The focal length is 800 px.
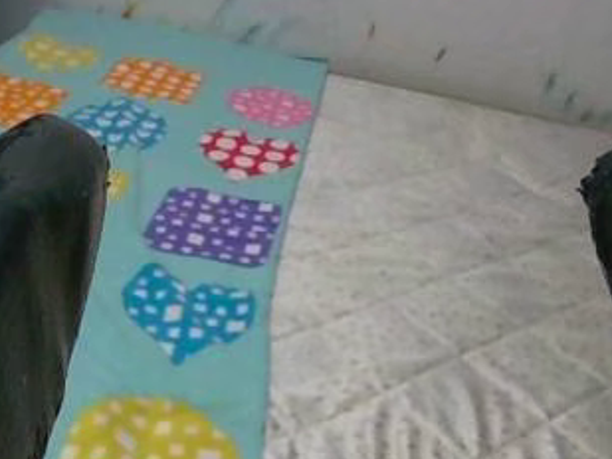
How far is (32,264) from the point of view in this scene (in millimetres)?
73

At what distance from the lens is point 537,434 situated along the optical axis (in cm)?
70.5

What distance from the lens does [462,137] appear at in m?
1.208

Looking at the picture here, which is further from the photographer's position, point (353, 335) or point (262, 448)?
point (353, 335)

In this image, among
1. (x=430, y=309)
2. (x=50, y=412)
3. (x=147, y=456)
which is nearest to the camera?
(x=50, y=412)

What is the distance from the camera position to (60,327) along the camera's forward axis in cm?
8.4

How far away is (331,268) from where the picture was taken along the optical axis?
2.796 ft

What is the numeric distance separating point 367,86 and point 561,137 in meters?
0.318

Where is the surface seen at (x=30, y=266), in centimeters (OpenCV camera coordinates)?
(-2.5, 0.3, 7.3)

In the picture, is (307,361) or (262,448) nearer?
(262,448)

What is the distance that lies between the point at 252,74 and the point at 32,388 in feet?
3.918

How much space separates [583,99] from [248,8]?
581 mm

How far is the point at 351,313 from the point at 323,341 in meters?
0.054

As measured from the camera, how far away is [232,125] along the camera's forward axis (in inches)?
42.40

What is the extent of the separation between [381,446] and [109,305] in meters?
0.265

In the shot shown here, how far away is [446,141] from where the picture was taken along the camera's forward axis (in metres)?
1.183

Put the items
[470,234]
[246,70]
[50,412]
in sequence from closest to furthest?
1. [50,412]
2. [470,234]
3. [246,70]

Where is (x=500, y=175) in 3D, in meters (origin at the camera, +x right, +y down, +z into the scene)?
(0.267, -0.076, 1.118)

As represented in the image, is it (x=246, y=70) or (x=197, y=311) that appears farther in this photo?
(x=246, y=70)

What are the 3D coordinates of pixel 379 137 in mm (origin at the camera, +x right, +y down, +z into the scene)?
(104, -132, 1150)

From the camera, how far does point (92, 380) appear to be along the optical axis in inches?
25.66

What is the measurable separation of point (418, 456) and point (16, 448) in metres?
0.617

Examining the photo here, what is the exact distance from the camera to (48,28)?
1228 millimetres
